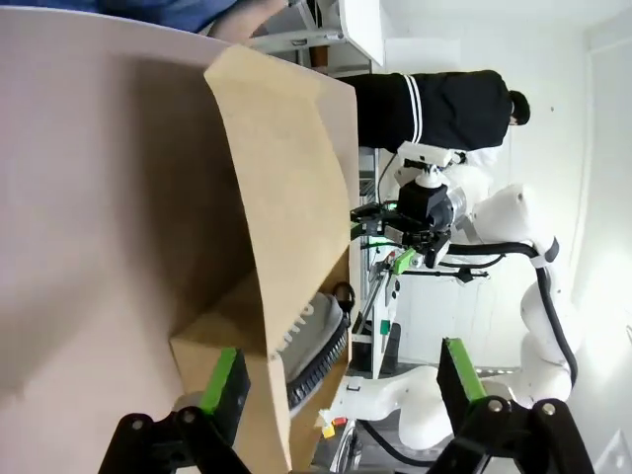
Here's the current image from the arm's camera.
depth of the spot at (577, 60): 217 centimeters
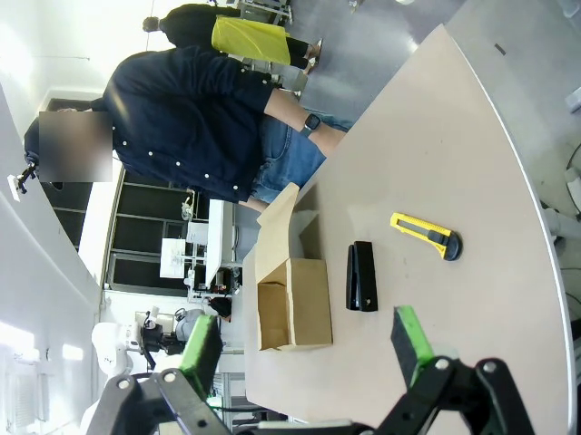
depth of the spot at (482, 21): 116 centimeters
